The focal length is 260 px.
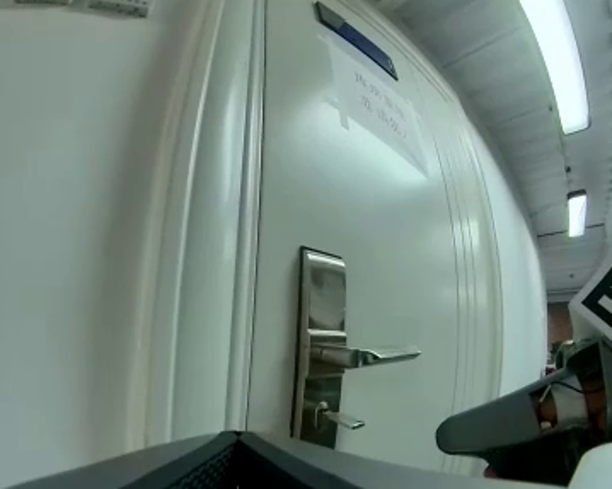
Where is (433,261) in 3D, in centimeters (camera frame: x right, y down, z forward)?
(27.2, 2.7, 55.2)

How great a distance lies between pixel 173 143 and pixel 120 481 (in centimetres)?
26.2

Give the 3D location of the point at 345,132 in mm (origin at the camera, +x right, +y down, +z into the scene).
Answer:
(70, -190, 450)

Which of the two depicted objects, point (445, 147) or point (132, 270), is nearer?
point (132, 270)

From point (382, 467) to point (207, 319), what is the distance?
0.591ft

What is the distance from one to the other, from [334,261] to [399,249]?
0.180m

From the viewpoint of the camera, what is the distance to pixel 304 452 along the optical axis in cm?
7.3

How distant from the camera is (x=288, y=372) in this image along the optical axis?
10.27 inches

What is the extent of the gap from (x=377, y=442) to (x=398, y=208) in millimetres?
399

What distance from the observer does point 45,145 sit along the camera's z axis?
158 millimetres

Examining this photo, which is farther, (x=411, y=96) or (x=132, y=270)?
(x=411, y=96)

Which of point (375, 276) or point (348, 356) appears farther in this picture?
point (375, 276)

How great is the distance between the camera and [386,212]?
462 mm

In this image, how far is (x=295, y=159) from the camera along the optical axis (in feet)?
1.155

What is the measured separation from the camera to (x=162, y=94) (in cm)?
24.6

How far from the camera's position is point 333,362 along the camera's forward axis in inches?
10.58

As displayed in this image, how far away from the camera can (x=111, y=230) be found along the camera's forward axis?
0.587 feet

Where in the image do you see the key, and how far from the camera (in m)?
[341,423], 0.282 m
